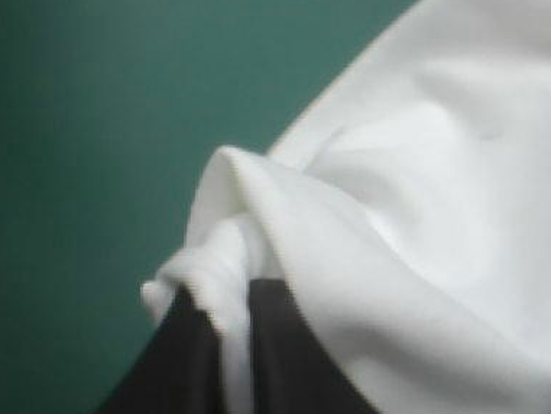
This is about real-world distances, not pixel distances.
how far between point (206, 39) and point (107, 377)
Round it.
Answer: 24 centimetres
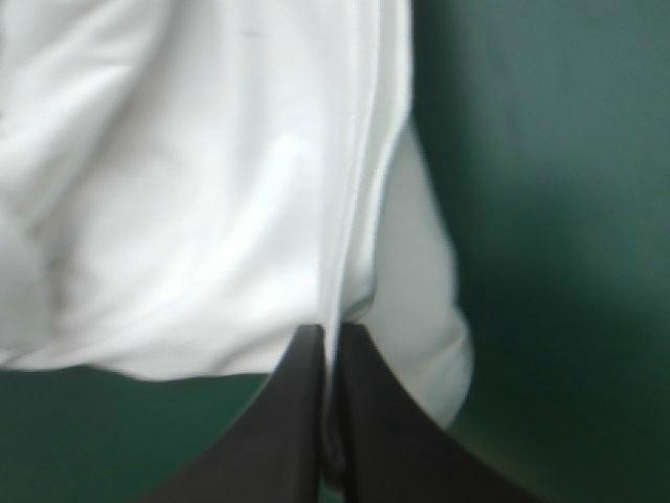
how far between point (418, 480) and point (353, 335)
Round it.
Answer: 5 centimetres
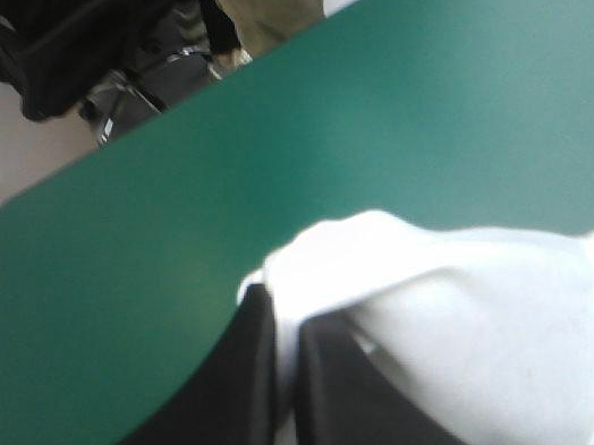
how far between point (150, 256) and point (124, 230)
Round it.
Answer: 5 centimetres
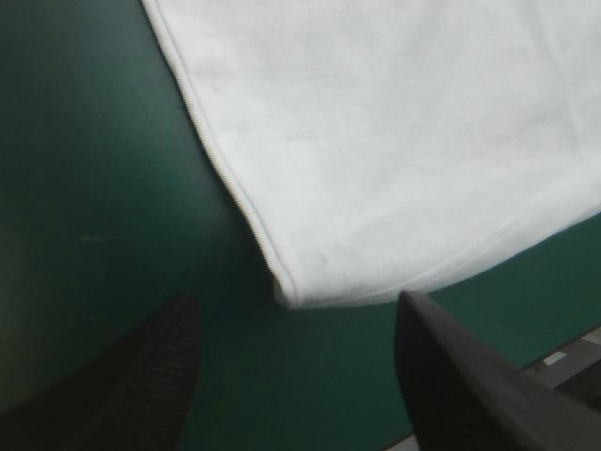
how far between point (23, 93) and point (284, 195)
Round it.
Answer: 9 centimetres
